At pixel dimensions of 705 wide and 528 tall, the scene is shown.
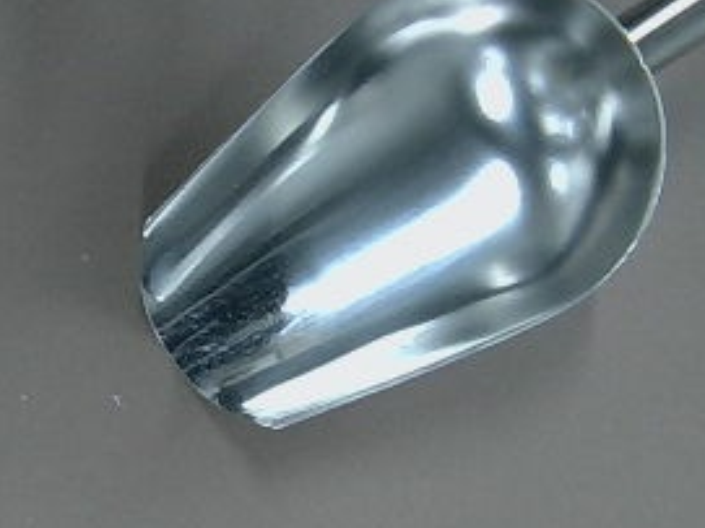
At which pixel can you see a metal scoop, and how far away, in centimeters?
[414,198], 34.1 centimeters

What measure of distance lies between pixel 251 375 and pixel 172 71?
0.09 metres

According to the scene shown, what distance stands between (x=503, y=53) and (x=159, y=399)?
0.444ft

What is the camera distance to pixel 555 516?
1.201 ft

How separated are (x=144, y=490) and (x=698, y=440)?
0.17 meters

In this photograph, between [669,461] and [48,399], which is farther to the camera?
[669,461]

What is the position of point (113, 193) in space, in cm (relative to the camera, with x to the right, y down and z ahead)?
(-7.0, -2.1, 35.1)

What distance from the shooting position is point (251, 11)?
364mm

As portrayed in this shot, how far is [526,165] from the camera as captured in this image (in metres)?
0.34

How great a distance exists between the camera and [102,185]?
350 millimetres

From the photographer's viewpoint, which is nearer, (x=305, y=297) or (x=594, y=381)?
(x=305, y=297)

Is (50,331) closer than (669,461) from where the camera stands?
Yes

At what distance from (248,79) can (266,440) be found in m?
0.11

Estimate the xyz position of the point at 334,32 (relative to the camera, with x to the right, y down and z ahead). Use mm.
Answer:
(-6, -68, 368)

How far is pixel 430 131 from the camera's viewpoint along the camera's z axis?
0.34 metres

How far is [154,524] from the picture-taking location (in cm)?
34.3

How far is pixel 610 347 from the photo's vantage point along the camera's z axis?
374 millimetres

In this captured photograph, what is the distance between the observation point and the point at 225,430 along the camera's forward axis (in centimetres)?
35.0
